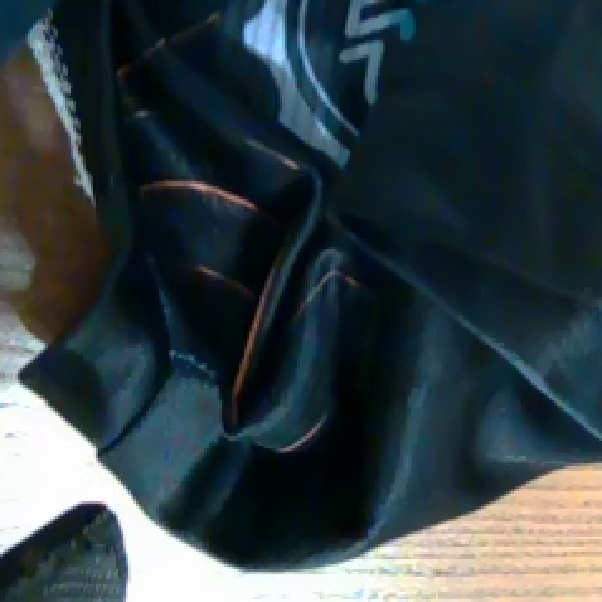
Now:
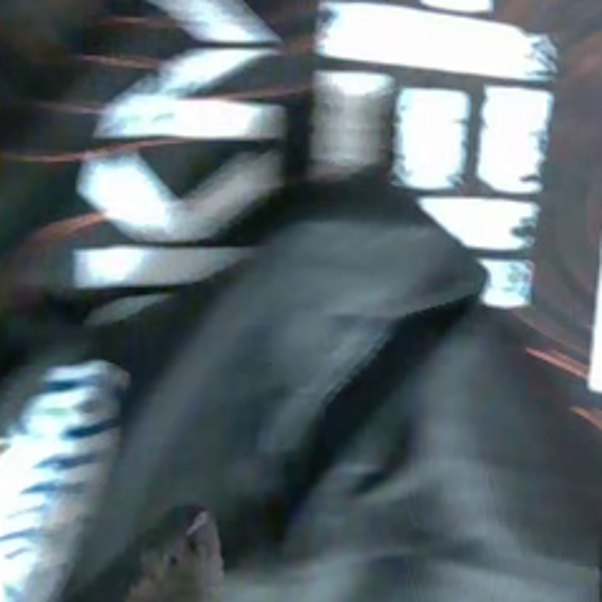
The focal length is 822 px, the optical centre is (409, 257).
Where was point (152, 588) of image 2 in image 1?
on the gripper
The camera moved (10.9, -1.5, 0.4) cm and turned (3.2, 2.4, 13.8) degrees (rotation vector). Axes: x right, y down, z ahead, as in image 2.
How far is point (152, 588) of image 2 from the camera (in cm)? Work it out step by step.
In image 1: it moves with the camera, so can't triangulate
Depth by eye ≈ 7.3 cm
